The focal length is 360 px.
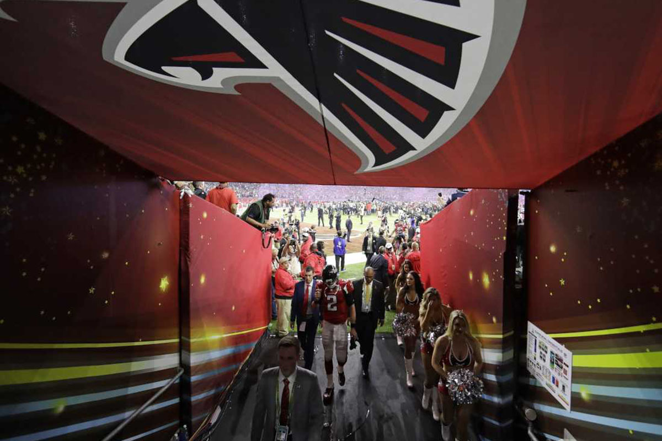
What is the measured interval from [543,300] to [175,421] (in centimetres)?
353

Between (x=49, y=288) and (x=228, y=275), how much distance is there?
281 cm

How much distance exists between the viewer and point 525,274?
3328 millimetres

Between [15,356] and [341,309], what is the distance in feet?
11.6

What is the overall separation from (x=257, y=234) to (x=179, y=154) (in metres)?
3.91

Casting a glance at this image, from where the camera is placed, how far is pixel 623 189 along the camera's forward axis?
2021 mm

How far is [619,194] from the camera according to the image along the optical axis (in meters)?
2.07

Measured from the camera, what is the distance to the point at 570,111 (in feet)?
5.37

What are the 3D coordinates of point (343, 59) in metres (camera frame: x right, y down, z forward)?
(0.05, -0.60, 1.34)

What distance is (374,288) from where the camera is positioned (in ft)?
19.0

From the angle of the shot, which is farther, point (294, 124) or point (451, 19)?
point (294, 124)

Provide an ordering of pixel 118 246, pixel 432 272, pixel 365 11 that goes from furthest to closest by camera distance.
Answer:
pixel 432 272
pixel 118 246
pixel 365 11

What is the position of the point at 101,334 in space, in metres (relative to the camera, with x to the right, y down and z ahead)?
(-1.57, 0.78, 2.47)

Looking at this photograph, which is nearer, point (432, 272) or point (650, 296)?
point (650, 296)

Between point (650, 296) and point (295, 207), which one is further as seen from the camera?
point (295, 207)

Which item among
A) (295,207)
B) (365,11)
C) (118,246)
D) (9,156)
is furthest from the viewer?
(295,207)

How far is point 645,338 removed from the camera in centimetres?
187

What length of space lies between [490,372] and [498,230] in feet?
4.64

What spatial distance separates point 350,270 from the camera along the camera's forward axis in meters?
12.2

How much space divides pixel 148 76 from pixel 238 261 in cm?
401

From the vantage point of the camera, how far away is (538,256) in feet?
10.2

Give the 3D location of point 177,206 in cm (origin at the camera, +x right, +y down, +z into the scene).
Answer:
(-153, -14, 360)

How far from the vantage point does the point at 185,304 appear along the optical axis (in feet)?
11.9
